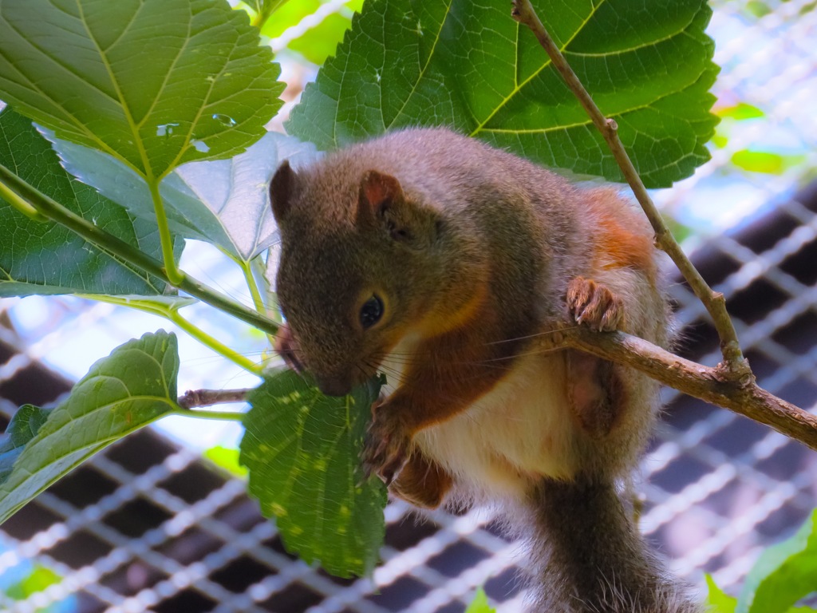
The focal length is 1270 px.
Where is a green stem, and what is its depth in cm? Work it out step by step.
Pixel: (182, 325)
Endpoints: (79, 295), (262, 369)
Apparent size = √((262 − 79)² + (369 − 295)²) = 197 px
Actual size ≈ 5.9 cm
Depth = focal length × actual size ÷ apparent size = 1270 × 5.9 ÷ 197 = 38.0 cm
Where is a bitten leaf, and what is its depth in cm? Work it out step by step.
Pixel: (314, 472)
Endpoints: (278, 372), (352, 573)
Apparent size = √((352 − 278)² + (573 − 372)²) = 214 px
Actual size ≈ 6.1 cm
Depth = focal length × actual size ÷ apparent size = 1270 × 6.1 ÷ 214 = 36.2 cm
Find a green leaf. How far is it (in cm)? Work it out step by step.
Pixel: (200, 191)
Endpoints: (63, 164), (269, 199)
Apparent size = √((269 − 63)² + (199 − 164)²) = 209 px
Actual size ≈ 6.8 cm
Depth = focal length × actual size ÷ apparent size = 1270 × 6.8 ÷ 209 = 41.3 cm
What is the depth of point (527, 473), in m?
0.498
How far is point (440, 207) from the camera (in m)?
0.439
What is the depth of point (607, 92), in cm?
39.9
